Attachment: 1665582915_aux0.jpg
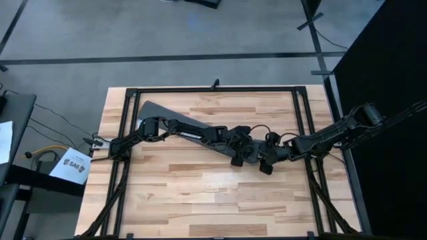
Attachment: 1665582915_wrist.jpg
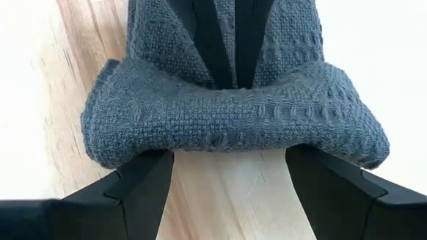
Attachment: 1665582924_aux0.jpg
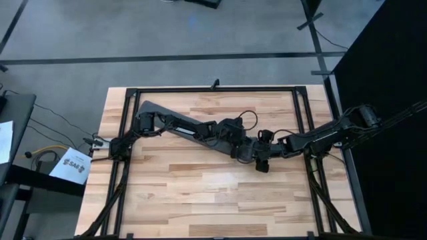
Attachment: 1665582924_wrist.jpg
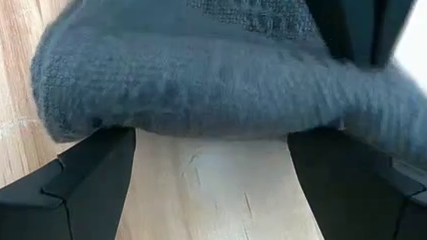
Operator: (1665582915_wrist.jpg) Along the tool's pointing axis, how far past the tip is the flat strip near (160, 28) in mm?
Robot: That'd be 20 millimetres.
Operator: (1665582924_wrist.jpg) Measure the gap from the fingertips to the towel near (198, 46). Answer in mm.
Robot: The gap is 31 millimetres.
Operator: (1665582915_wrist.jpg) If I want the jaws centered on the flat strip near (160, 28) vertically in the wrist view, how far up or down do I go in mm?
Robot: Offset is 53 millimetres up.
